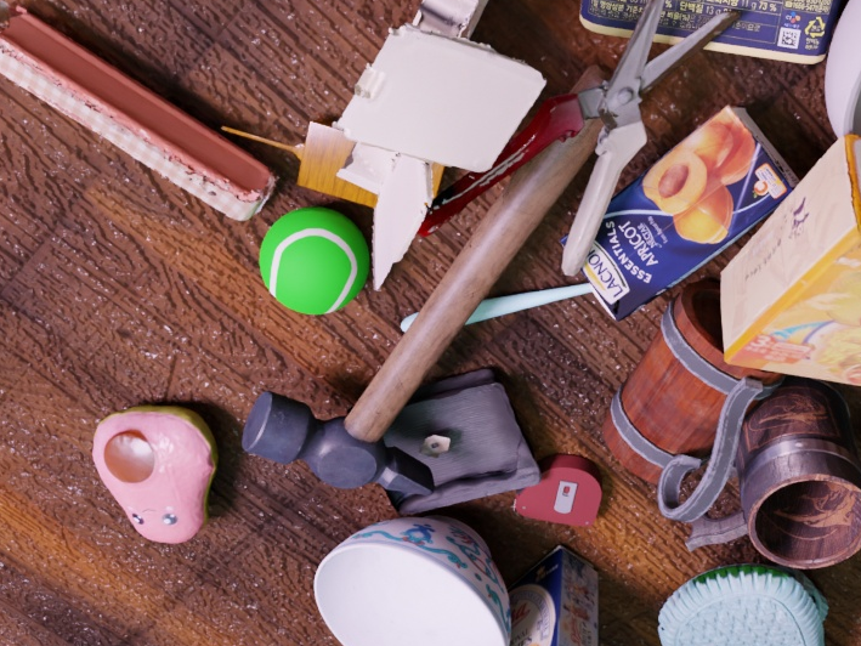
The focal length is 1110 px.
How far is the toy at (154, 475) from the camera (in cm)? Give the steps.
Edge pixels: (156, 405), (156, 542)
Actual size across the line of sight ≈ 9.6 cm
Apparent size = 542 - 405 = 137 px
Distance from the camera = focal length * actual size / apparent size = 1110 * 9.6 / 137 = 77.8 cm
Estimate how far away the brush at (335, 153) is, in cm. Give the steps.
Edge pixels: (223, 126), (433, 195)
Actual size across the line of sight ≈ 13.2 cm
Apparent size = sqrt((433 - 223)^2 + (195 - 126)^2) = 221 px
Distance from the camera = focal length * actual size / apparent size = 1110 * 13.2 / 221 = 66.3 cm
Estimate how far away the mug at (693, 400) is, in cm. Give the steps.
Edge pixels: (717, 283), (614, 456)
Actual size across the line of sight ≈ 12.4 cm
Apparent size = sqrt((717 - 614)^2 + (456 - 283)^2) = 201 px
Distance from the camera = focal length * actual size / apparent size = 1110 * 12.4 / 201 = 68.5 cm
